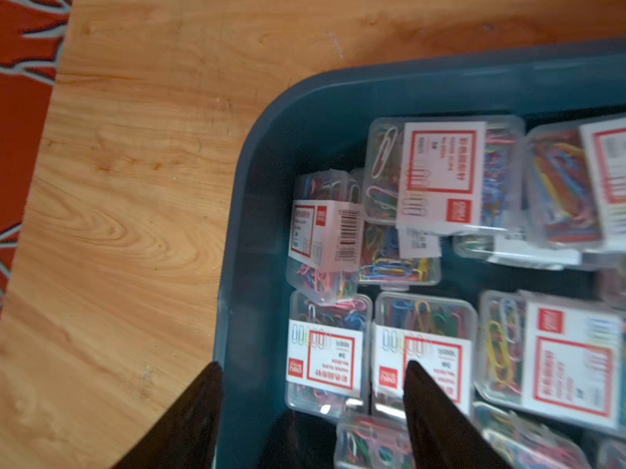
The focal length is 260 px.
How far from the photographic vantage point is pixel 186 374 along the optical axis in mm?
223

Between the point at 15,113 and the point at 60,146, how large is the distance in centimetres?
7.0

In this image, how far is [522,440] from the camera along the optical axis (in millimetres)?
130

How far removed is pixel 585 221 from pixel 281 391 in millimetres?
183

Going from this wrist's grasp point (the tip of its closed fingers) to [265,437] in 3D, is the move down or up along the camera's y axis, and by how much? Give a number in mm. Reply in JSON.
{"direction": "down", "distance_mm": 70}

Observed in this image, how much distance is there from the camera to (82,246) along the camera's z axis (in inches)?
10.39

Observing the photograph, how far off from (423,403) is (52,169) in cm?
39.1

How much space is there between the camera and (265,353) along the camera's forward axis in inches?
6.26

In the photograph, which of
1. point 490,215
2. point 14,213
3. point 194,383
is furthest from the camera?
point 14,213

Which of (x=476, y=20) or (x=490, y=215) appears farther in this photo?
(x=476, y=20)

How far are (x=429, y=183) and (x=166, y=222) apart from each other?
21.6 centimetres

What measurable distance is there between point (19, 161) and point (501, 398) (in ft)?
1.603

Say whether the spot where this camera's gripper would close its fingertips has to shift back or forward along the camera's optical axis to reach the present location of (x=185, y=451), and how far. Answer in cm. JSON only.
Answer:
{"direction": "back", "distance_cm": 2.4}

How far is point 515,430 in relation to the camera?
0.132 m

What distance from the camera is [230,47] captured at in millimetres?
221

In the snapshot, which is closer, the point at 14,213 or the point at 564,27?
the point at 564,27

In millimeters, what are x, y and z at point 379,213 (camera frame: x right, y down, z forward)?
(34, -10, 135)

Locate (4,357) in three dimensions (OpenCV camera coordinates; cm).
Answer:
(-34.2, 12.8, 29.3)

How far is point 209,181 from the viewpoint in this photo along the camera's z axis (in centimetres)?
22.3

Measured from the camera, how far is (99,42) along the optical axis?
267mm

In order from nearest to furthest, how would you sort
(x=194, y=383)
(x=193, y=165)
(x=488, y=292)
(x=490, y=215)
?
(x=194, y=383) → (x=490, y=215) → (x=488, y=292) → (x=193, y=165)

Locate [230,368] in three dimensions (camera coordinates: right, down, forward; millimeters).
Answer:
(-41, 62, 133)

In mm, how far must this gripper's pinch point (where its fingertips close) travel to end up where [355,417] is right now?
71

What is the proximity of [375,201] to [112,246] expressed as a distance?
10.03 inches

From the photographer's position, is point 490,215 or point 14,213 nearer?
point 490,215

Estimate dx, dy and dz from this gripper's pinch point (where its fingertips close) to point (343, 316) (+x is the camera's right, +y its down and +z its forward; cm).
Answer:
(1.9, -0.2, 6.2)

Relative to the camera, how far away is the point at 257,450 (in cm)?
15.9
